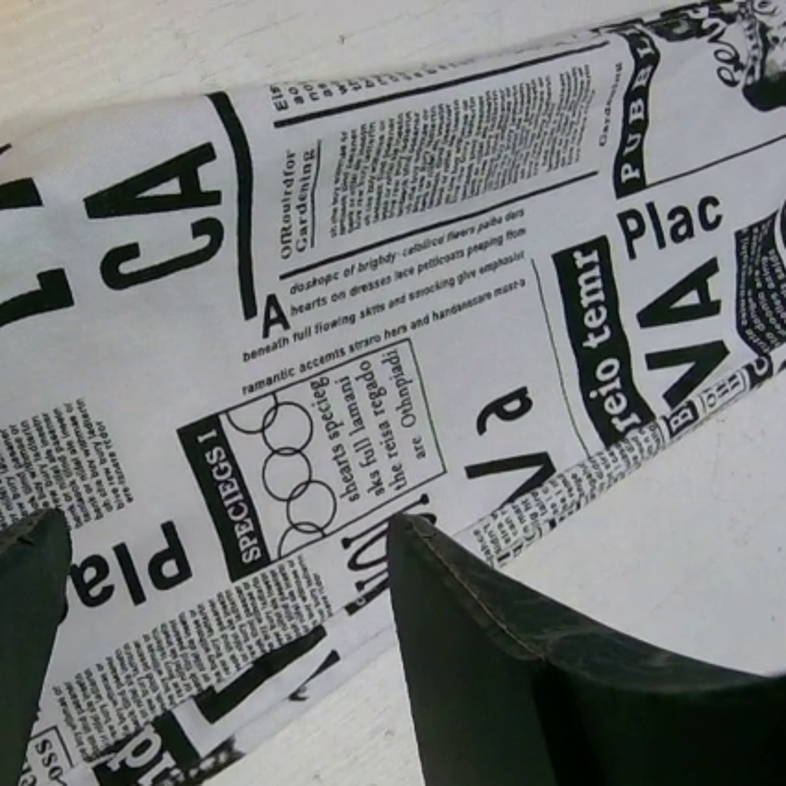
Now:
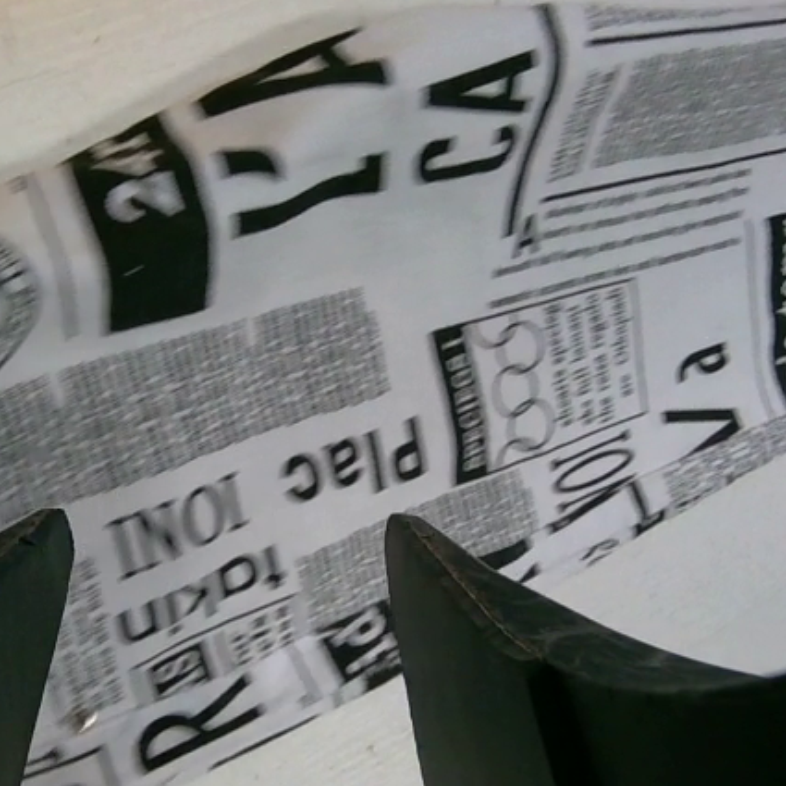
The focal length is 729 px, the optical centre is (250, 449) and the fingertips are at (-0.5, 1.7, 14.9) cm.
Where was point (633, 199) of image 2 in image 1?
[390, 260]
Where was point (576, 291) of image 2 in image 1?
[344, 361]
